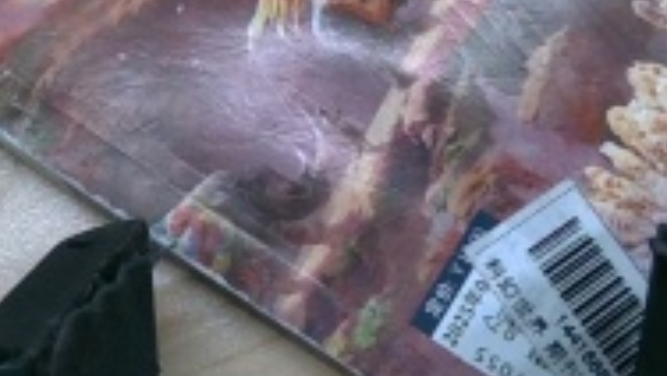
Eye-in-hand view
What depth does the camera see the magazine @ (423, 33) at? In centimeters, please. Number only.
12.1

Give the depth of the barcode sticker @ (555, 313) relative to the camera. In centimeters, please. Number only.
10.6

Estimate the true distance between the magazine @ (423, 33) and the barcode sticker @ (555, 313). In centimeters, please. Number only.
4.7

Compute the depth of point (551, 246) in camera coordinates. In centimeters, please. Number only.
10.9

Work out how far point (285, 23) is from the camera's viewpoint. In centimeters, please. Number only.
12.0

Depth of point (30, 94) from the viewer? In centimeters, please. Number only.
11.5

